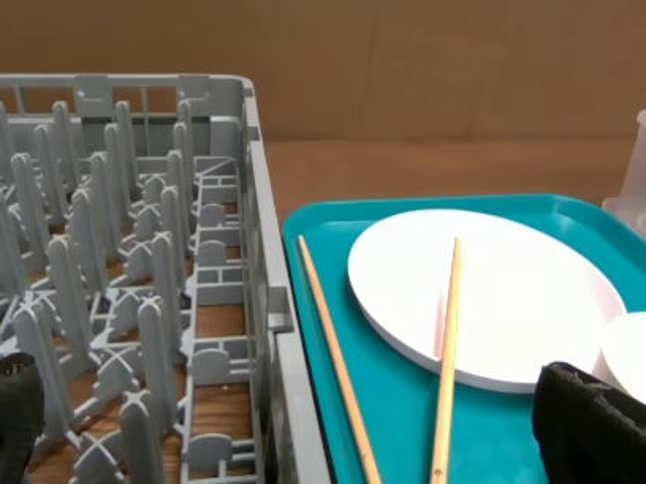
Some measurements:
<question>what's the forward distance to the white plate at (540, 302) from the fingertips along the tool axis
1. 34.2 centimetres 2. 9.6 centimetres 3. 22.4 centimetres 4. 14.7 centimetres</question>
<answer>3</answer>
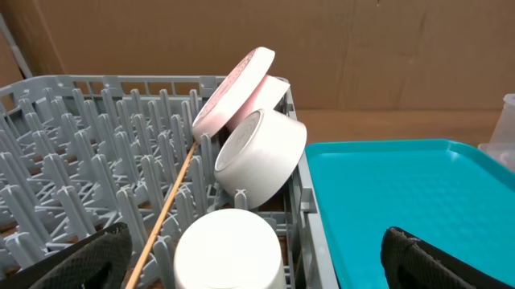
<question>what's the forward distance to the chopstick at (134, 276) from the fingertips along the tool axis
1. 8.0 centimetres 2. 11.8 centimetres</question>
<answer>1</answer>
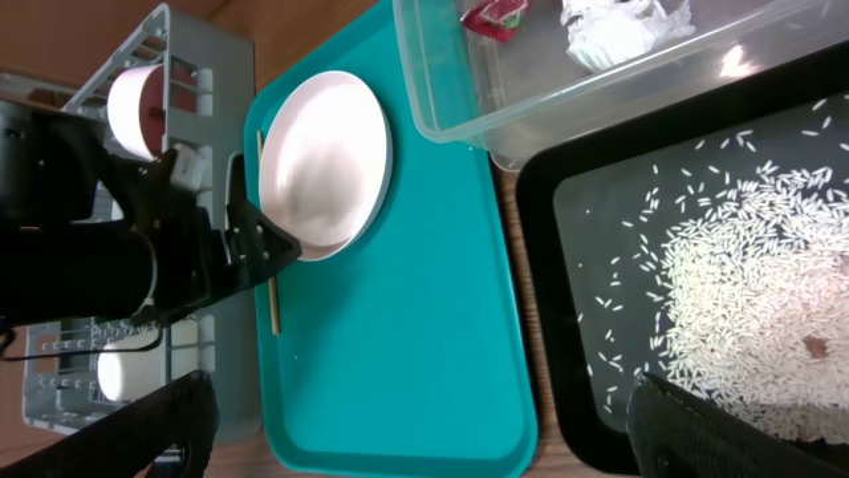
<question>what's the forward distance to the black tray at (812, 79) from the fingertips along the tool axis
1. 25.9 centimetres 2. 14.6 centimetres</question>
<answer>2</answer>
